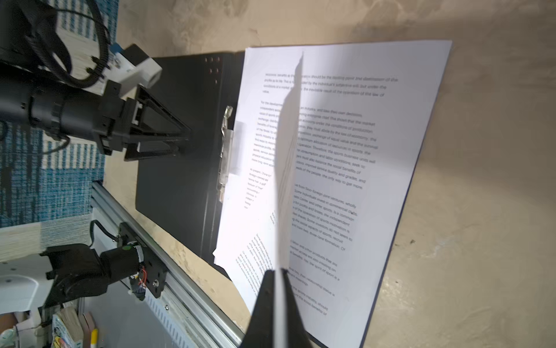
How far from the camera would you say point (191, 291) is? I need it in meters. Reply in plain English. Answer: The distance from the camera to point (191, 291) is 0.356 m.
What's the spatial distance between point (447, 212) and point (265, 241)? I need it in meters. Reply in plain English. Answer: From point (447, 212) to point (265, 241) it is 0.196 m.
Is point (125, 184) further back in the scene than point (447, 212)? (Y/N) Answer: Y.
Check whether the distance from the camera to point (466, 63) exceeds 0.11 m. (Y/N) Answer: Y.
How far do you reckon point (466, 63) is from point (191, 291)? I need it in meters. Reply in plain English. Answer: Going straight from point (466, 63) to point (191, 291) covers 0.461 m.
From the camera, how far is point (265, 241)? I need it in meters. Reply in plain English. Answer: The camera depth at point (265, 241) is 0.264 m.
I want to know how far point (486, 329) is from the camera. I need it in meters. Reply in plain English. Answer: Relative to the camera, point (486, 329) sits at a depth of 0.157 m.
